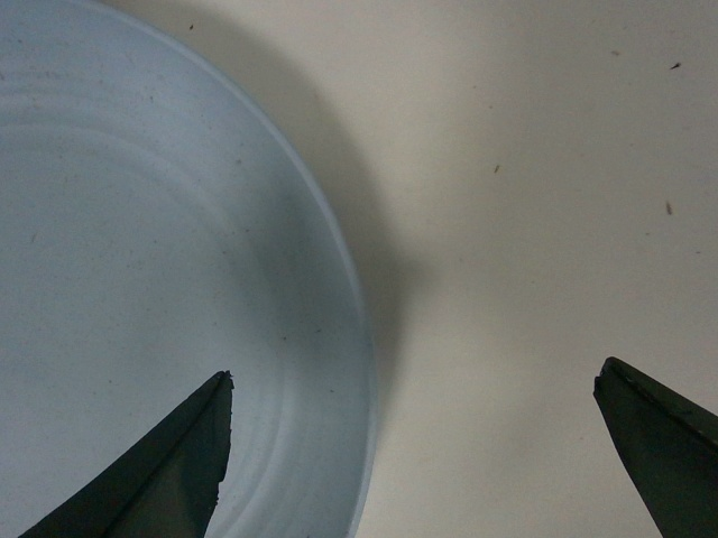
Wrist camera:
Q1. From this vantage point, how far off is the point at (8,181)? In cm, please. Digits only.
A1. 14.2

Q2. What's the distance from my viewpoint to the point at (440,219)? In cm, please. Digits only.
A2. 14.9

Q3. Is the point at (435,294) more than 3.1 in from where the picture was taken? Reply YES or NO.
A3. YES

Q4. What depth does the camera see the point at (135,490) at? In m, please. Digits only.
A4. 0.066

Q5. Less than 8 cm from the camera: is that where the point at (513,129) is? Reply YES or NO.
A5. NO

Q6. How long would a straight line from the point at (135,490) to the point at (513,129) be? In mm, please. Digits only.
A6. 143

